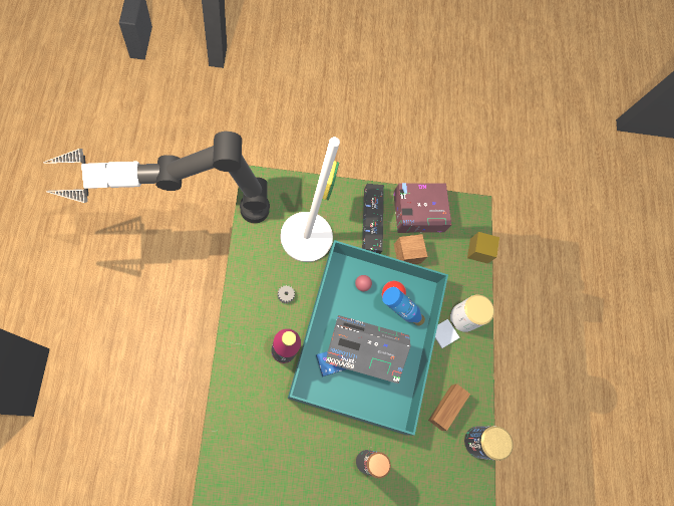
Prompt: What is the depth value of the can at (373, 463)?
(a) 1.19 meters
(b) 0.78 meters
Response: (a)

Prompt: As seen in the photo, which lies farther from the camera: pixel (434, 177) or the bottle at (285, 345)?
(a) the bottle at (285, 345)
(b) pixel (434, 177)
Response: (b)

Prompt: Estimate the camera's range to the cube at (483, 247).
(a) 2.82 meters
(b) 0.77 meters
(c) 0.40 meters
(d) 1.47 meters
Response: (d)

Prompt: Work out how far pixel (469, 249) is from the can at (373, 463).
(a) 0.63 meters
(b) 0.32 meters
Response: (a)

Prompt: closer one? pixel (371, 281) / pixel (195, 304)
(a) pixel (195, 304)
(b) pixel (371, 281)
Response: (b)

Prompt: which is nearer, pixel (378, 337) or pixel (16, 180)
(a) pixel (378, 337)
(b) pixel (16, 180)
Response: (a)

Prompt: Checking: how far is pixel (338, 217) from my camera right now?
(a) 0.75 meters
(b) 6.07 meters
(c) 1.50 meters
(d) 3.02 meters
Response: (c)

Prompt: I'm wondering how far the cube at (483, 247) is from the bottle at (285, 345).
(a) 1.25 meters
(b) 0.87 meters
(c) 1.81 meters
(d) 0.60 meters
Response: (d)

